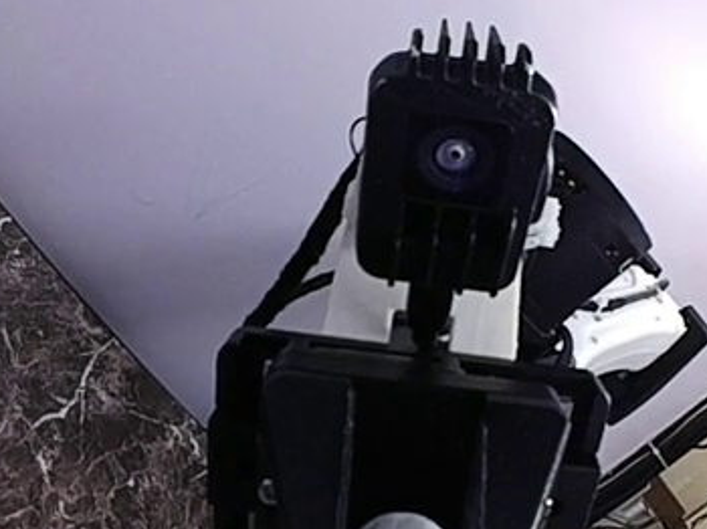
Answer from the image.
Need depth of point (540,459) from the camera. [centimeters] 14.1cm
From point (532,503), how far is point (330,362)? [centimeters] 5.8cm
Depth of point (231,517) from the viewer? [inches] 7.3in
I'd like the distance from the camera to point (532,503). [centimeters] 13.1cm
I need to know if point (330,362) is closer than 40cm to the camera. yes
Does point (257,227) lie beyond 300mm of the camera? yes
